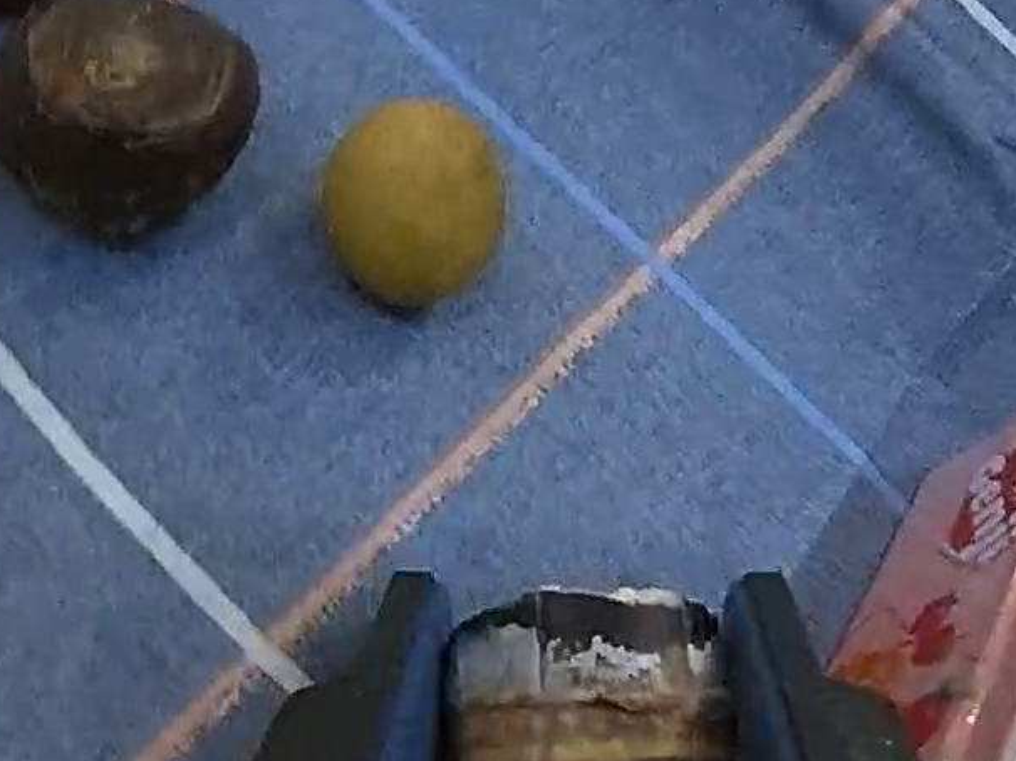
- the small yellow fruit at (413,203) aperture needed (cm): 2.6
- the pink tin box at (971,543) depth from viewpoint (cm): 14.3
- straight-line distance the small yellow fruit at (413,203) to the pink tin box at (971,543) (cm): 9.4
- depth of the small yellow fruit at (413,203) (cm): 13.6
